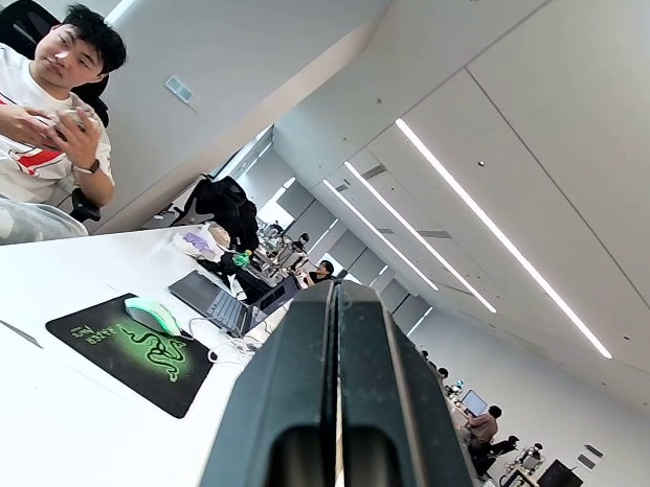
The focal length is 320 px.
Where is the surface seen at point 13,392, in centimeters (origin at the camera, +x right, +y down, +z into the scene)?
(-33.5, 16.0, 33.4)

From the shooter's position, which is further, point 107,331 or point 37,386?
point 107,331

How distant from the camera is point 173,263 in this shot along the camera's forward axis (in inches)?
42.93

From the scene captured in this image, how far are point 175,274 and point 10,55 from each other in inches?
33.75

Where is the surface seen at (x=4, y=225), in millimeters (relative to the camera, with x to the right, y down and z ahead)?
(-684, -38, 696)

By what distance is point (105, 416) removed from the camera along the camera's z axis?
0.391m

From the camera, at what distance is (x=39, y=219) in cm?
76.4

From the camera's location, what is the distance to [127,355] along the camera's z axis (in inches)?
20.58

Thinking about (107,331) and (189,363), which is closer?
(107,331)

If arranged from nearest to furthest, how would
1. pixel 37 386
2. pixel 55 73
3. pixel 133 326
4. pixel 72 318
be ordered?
pixel 37 386
pixel 72 318
pixel 133 326
pixel 55 73

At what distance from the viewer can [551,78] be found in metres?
2.035

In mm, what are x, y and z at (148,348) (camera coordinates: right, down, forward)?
(-325, 194, 581)

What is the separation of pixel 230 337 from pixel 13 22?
1.277 meters

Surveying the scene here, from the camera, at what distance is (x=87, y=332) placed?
1.660 feet

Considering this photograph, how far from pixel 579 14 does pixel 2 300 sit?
2498 millimetres

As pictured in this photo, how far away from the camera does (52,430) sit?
328 mm

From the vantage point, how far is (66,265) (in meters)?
0.632

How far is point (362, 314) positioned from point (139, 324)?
0.694m

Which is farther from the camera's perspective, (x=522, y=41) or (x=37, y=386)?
(x=522, y=41)

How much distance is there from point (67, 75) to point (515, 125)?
2732 mm

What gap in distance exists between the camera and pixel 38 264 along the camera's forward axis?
0.569 m

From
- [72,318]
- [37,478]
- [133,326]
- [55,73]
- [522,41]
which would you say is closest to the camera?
[37,478]

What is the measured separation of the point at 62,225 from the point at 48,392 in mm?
577
